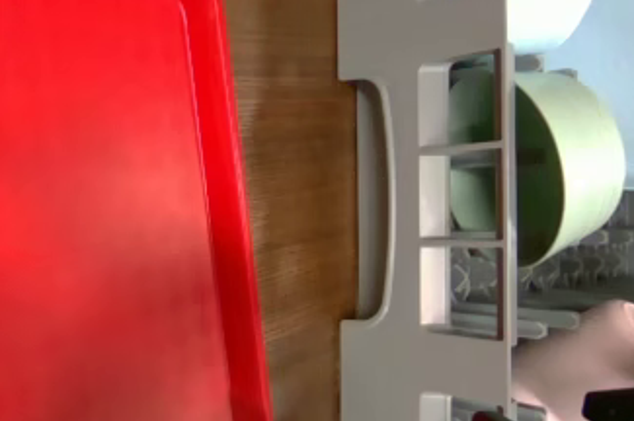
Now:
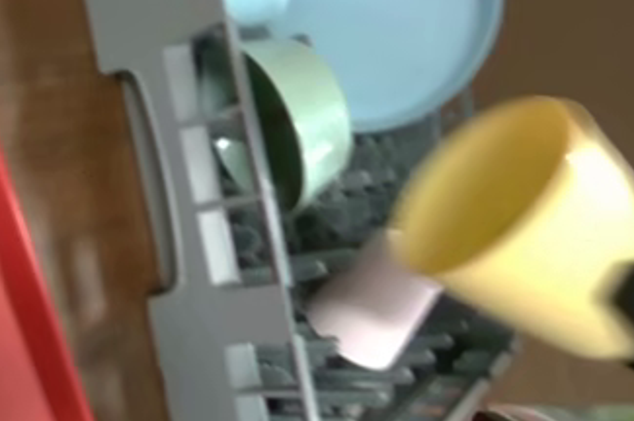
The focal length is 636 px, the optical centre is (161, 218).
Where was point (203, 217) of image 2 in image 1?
[426, 251]
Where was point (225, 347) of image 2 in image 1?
[420, 392]
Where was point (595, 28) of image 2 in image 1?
out of view
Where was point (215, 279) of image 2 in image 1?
[425, 319]
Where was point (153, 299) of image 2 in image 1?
[347, 322]
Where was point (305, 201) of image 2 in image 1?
[550, 255]
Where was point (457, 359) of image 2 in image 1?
out of view
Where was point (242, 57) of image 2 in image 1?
[513, 89]
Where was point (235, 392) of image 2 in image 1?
out of view
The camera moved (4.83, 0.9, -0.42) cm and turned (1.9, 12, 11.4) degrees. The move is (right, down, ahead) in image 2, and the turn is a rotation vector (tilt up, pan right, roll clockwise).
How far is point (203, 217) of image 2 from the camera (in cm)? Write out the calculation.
In image 1: (426, 251)
Lens distortion: small
Corrected for the turn = (426, 251) rotated by (-1.9, -12, -11.4) degrees = (284, 232)
Disparity in x = 284 - 203 = 81 px
Pixels from centre = 284 - 161 = 123 px
Depth = (focal length * move right - pixels from centre * move ahead) / disparity = (636 * 4.83 - 123 * (-0.42)) / 81 = (3071.88 - (-51.66)) / 81 = 3123.54 / 81 = 38.6 cm
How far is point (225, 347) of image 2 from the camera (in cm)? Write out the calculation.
In image 1: (420, 392)
Lens distortion: small
Corrected for the turn = (420, 392) rotated by (-1.9, -12, -11.4) degrees = (306, 364)
Disparity in x = 306 - 225 = 81 px
Pixels from centre = 306 - 161 = 145 px
Depth = (focal length * move right - pixels from centre * move ahead) / disparity = (636 * 4.83 - 145 * (-0.42)) / 81 = (3071.88 - (-60.9)) / 81 = 3132.78 / 81 = 38.7 cm
